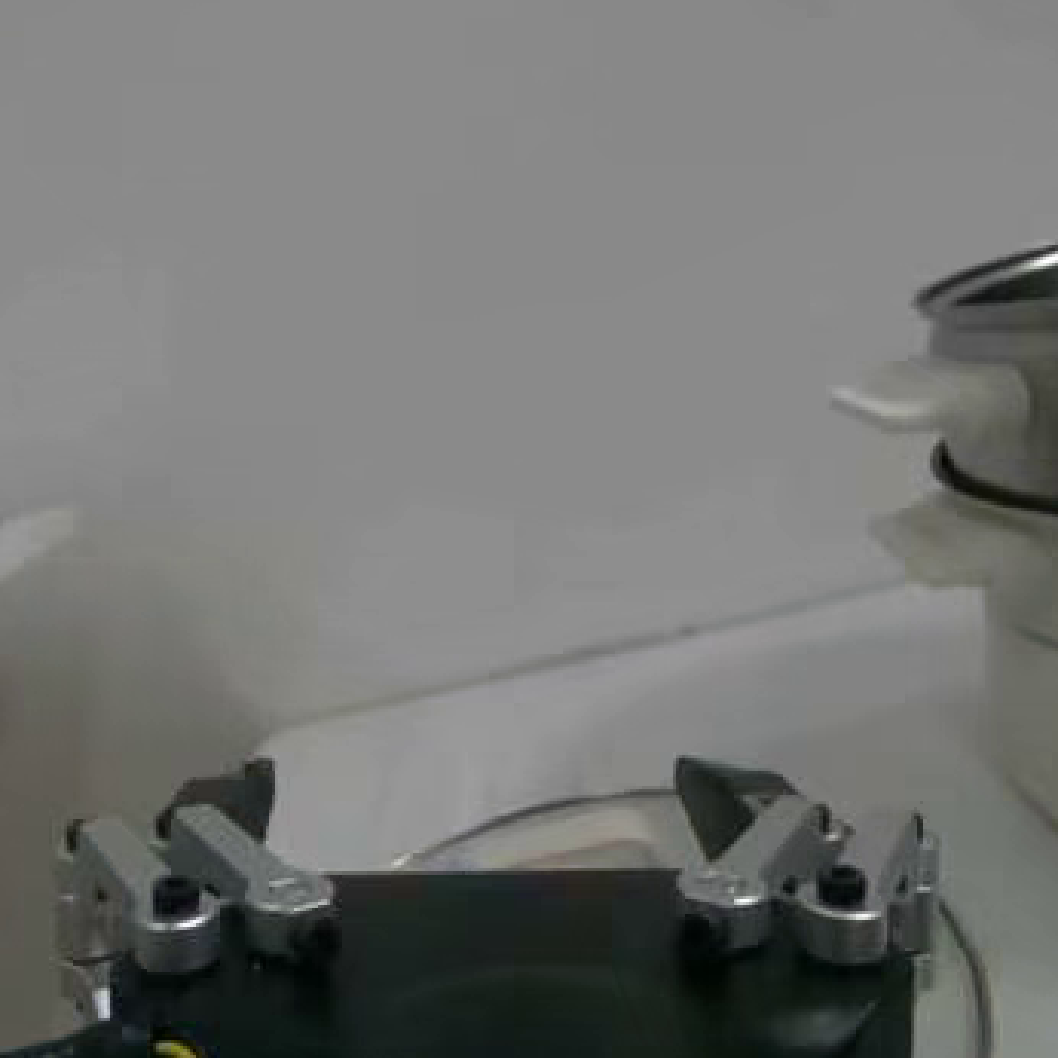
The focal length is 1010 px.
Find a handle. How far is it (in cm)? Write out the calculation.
Location: (928, 392)
Edge pixels: (833, 397), (1028, 397)
Apparent size = 1028 - 833 = 195 px
Real size ~ 7.4 cm
Distance = focal length * real size / apparent size = 1010 * 7.4 / 195 = 38.3 cm
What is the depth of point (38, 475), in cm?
72.7
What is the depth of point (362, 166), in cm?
66.2
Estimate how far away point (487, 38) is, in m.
0.638
